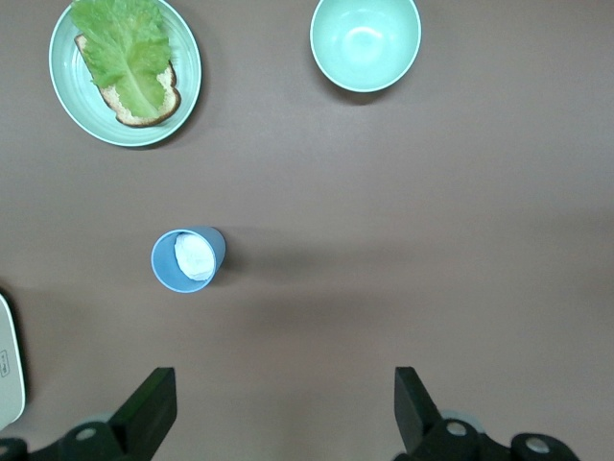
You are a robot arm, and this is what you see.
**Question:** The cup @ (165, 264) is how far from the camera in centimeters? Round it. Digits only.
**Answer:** 49

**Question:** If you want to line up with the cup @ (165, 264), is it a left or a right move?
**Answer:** left

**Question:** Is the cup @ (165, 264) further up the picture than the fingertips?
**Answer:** yes

